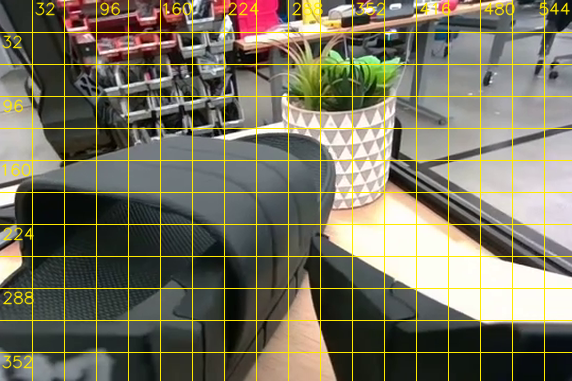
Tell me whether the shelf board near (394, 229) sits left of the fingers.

No.

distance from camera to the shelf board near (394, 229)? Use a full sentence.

The shelf board near (394, 229) lies at roughly 37.4 centimeters from the camera.

